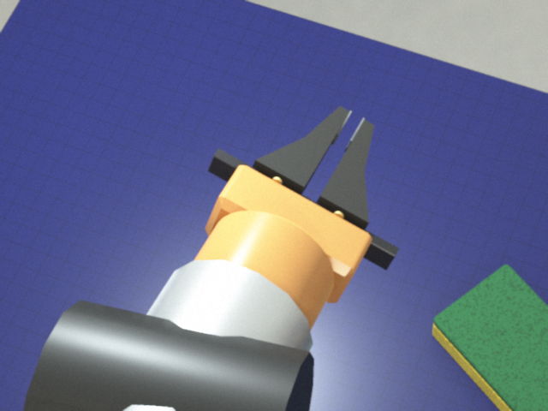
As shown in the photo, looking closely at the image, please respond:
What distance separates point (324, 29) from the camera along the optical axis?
1018mm

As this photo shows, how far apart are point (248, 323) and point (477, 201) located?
39.3 centimetres

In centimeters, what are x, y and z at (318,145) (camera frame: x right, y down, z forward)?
(2.2, -3.0, 69.2)

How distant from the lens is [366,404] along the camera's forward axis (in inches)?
34.62

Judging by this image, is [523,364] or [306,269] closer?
[306,269]

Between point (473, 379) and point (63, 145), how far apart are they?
0.335 m

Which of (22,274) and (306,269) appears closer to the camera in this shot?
(306,269)

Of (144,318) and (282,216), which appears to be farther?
(282,216)

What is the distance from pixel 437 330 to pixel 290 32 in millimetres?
266

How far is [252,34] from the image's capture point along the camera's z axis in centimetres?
102.0

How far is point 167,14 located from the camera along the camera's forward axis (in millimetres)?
1033

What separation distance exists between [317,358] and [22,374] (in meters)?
0.194

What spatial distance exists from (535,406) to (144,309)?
26.4 cm

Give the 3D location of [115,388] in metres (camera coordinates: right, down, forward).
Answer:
(-0.063, 0.073, 0.545)

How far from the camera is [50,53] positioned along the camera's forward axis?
1022 mm

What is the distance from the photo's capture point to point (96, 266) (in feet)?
3.074

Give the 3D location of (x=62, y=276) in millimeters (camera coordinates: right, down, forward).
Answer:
(-144, 48, 935)

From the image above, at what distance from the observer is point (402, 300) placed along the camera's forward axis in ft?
2.992

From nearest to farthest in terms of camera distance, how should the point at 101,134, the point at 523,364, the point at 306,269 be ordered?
the point at 306,269
the point at 523,364
the point at 101,134

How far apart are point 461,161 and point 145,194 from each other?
0.223 m

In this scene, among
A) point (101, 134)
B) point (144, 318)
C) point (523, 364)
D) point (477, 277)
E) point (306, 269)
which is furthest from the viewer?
point (101, 134)

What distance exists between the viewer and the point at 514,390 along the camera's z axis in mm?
852

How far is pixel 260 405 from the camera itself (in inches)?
21.20
